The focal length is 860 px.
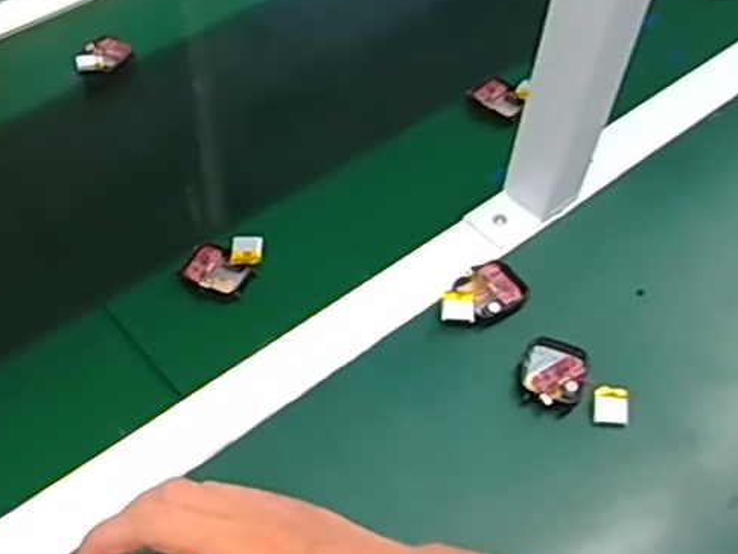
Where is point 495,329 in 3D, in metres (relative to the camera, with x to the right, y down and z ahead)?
(0.078, 0.033, 0.545)

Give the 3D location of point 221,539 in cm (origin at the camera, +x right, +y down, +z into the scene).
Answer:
(-6.4, 11.3, 36.5)

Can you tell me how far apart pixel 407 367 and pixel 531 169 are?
0.542 ft

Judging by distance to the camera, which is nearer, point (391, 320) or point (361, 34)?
point (391, 320)

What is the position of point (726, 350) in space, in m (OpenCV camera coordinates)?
(0.219, 0.046, 0.545)

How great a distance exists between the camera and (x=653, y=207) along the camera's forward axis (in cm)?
60.7

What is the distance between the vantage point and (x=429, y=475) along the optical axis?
488 millimetres

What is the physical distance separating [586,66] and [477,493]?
25.5 centimetres

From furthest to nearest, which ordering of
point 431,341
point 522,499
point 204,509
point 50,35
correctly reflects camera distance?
1. point 50,35
2. point 431,341
3. point 522,499
4. point 204,509

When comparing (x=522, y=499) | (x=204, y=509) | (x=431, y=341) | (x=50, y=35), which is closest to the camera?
(x=204, y=509)

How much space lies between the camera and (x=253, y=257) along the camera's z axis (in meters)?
0.562

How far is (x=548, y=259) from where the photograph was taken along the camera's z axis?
0.581 meters

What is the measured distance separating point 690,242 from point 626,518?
7.91 inches

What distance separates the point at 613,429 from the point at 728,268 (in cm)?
15.1

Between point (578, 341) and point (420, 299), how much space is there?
3.93 inches

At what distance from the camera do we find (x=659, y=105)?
1824 mm

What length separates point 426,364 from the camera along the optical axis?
0.528 m

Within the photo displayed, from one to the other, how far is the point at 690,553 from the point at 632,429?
2.90 inches

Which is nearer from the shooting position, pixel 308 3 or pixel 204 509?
pixel 204 509

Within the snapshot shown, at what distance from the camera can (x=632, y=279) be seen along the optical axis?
0.581 m

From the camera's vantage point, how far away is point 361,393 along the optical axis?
0.518 metres

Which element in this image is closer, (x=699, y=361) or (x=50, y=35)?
(x=699, y=361)

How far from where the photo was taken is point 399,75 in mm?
859
